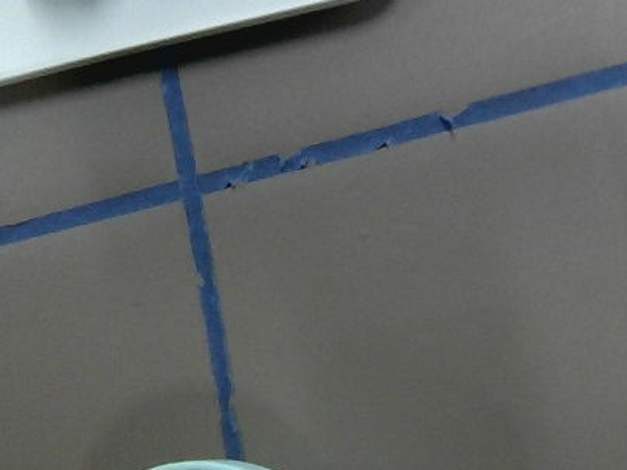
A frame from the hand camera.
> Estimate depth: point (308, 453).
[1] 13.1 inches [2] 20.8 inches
1
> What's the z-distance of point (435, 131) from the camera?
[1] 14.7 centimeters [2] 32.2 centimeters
2
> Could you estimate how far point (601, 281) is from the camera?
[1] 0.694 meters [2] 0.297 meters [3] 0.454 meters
2
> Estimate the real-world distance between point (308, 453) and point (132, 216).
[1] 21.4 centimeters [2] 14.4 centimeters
2
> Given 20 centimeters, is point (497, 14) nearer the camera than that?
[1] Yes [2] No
2
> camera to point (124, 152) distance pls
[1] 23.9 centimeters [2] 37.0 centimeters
2
